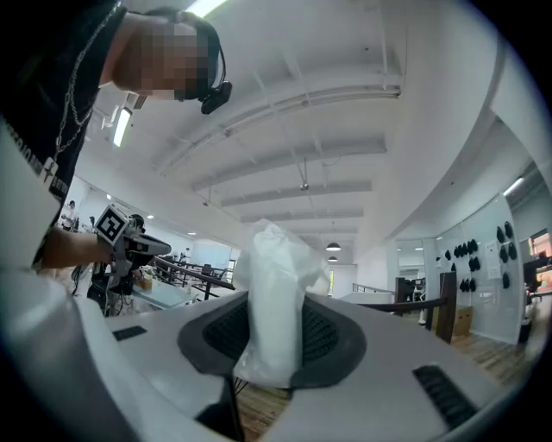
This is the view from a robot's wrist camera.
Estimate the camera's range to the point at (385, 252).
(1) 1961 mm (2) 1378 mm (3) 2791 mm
3

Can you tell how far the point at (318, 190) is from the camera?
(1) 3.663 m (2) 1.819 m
1

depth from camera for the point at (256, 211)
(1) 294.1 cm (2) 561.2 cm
2

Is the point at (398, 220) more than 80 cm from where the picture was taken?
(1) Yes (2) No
1

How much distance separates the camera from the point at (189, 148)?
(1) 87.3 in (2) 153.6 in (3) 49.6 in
1

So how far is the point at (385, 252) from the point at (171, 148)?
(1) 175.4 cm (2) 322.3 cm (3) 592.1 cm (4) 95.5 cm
3

